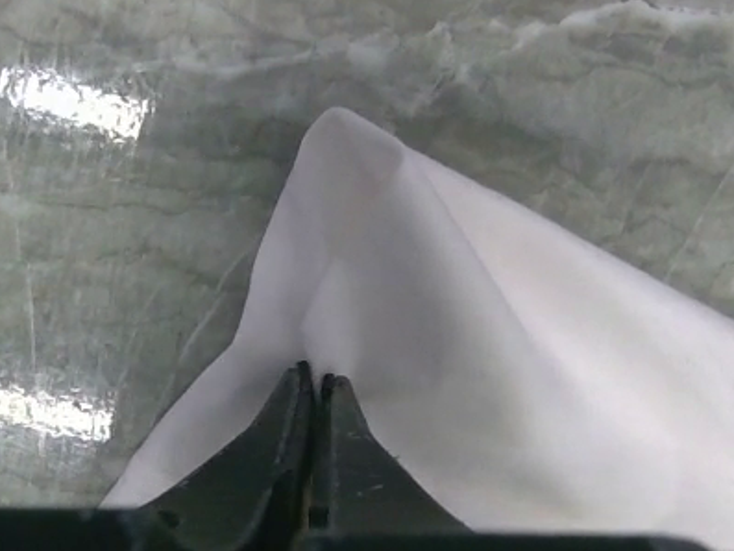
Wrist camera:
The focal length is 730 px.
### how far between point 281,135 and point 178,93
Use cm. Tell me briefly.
Estimated: 2.2cm.

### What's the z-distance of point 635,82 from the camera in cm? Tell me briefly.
Maybe 16.3cm.

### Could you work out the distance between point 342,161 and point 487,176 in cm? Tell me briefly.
roughly 3.2cm

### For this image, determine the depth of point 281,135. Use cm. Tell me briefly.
14.9cm or so.

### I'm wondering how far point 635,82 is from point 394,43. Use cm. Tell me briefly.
Estimated: 5.5cm.

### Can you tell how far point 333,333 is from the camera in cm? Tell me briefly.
Depth: 15.8cm.

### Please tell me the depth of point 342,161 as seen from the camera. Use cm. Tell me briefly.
About 15.1cm from the camera.

